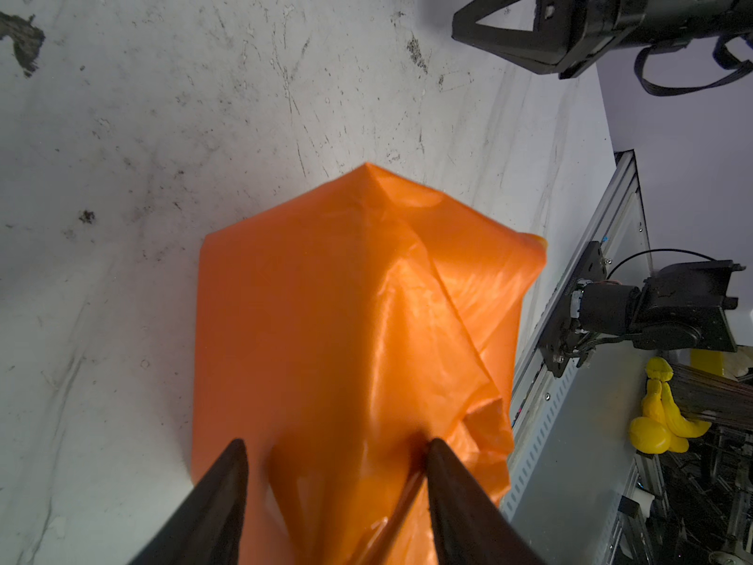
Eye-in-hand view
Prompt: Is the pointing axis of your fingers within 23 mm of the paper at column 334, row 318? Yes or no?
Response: no

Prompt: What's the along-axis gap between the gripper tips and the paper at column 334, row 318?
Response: 0.6 cm more.

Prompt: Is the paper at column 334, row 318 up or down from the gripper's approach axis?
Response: The gripper should go up.

